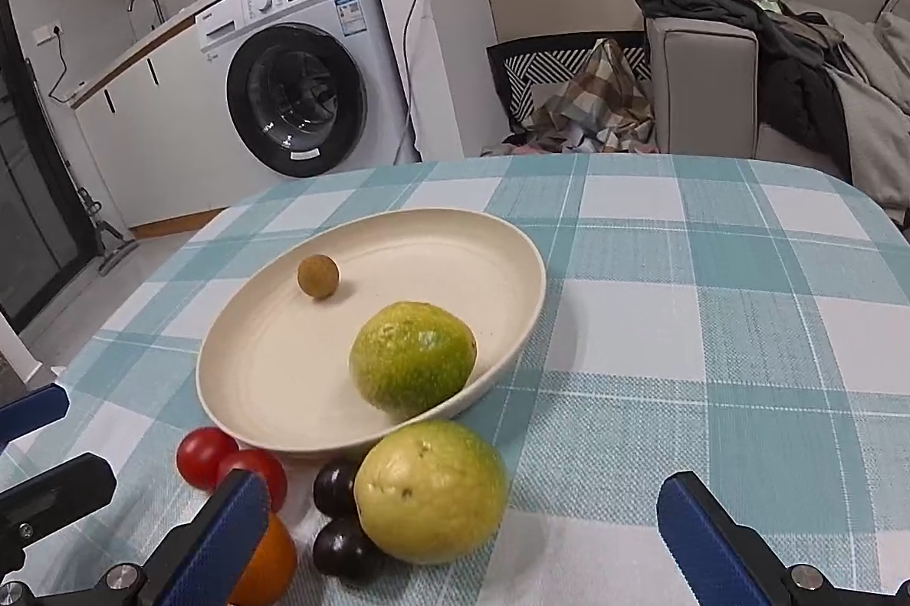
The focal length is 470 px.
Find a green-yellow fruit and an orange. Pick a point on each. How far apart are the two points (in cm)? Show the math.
Green-yellow fruit: at (431, 489), depth ≈ 13.2 cm
Orange: at (269, 573), depth ≈ 14.0 cm
Offset in the image plane ≈ 6.9 cm
Depth offset = 14.0 - 13.2 = 0.8 cm
Total distance = sqrt(offset in the image plane^2 + depth offset^2) = sqrt(6.9^2 + 0.8^2) = 6.9 cm
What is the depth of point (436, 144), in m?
1.187
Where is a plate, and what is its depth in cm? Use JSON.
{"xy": [273, 379], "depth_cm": 24.5}
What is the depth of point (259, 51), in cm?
102.1
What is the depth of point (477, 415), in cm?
20.5
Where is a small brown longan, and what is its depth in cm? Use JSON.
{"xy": [316, 276], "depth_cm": 28.1}
